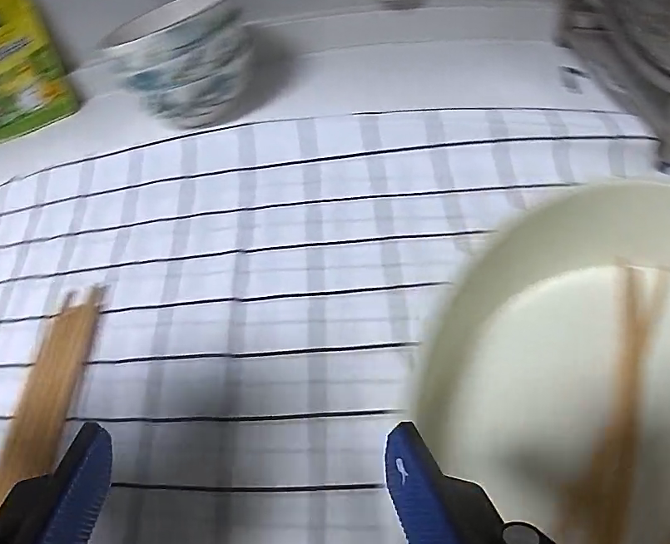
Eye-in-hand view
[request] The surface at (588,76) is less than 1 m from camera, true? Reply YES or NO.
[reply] YES
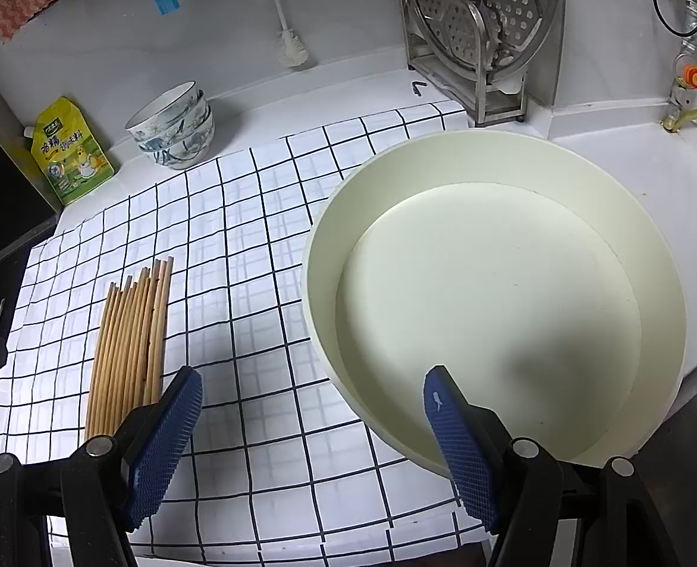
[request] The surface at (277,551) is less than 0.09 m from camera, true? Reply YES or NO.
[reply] NO
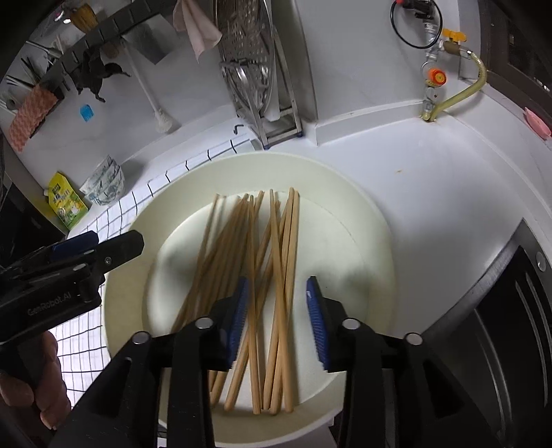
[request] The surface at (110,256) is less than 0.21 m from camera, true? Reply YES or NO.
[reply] YES
